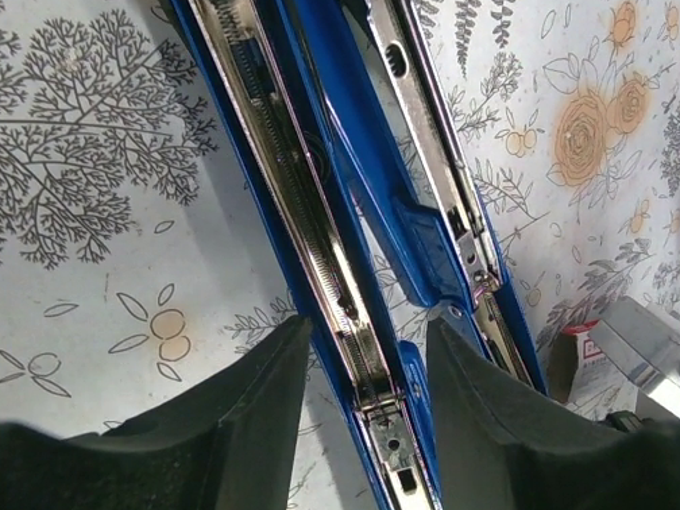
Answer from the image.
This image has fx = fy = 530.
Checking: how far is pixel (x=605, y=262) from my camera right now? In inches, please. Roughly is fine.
Pixel (x=605, y=262) sits about 11 inches away.
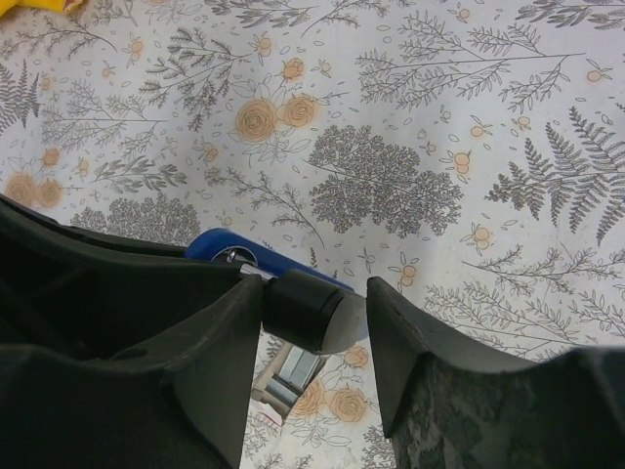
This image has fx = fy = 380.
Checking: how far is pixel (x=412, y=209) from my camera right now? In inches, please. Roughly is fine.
Pixel (x=412, y=209) sits about 12 inches away.
